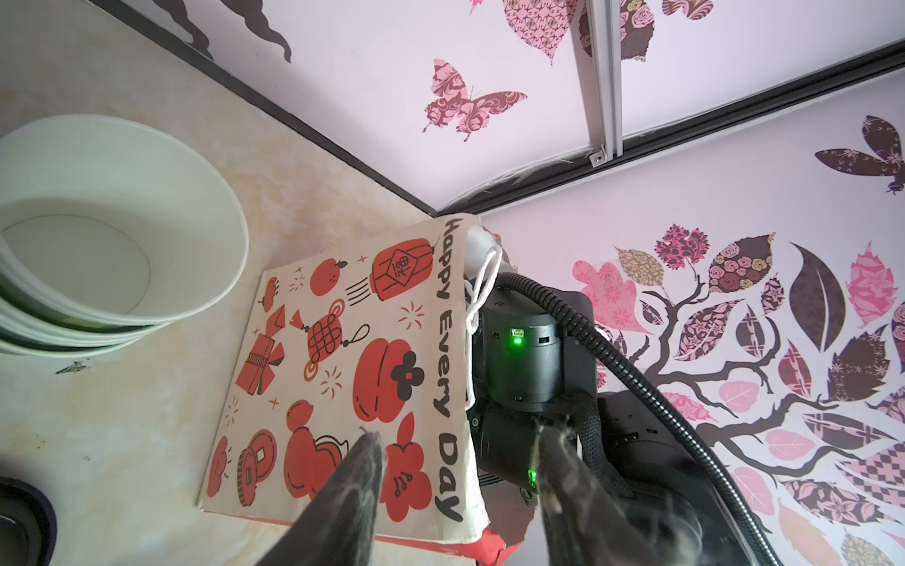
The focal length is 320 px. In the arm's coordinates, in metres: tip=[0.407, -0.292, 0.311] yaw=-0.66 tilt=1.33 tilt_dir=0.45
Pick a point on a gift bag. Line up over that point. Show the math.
Gift bag: pixel (353, 354)
Going straight down, the gripper lands at: (57, 481)
Gap right in the image ≈ 0.067 m
Gap up in the image ≈ 0.070 m
Image right, in the arm's axes = (cos(yaw), sin(yaw)) = (cos(-0.66), sin(-0.66)) = (0.790, -0.613)
Image up, in the arm's axes = (-sin(yaw), cos(yaw)) = (0.613, 0.790)
Move = gap right × image right + gap up × image up = 0.067 × (0.790, -0.613) + 0.070 × (0.613, 0.790) = (0.096, 0.014) m
New position = tip + move = (0.407, -0.292) + (0.096, 0.014) = (0.503, -0.278) m
Distance to move = √(0.096² + 0.014²) = 0.097 m
Lined up before moving (within 0.02 m)? 0.097 ≥ 0.02, so no
